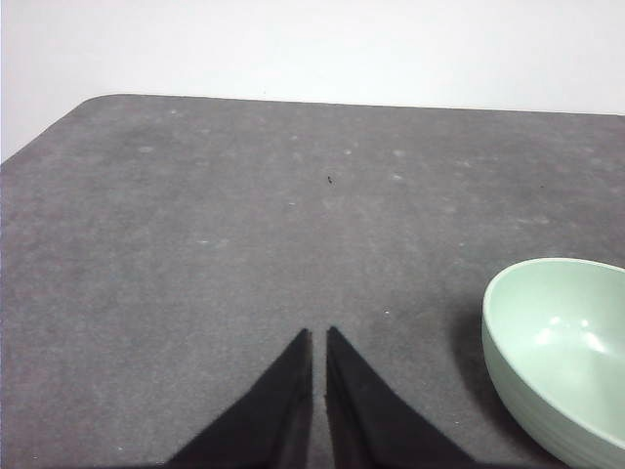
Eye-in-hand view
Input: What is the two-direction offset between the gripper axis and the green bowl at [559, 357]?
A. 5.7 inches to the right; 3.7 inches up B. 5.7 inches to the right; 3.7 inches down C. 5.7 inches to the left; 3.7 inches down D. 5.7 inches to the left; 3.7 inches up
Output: B
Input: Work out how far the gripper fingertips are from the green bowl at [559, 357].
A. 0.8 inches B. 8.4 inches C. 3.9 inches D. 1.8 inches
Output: B
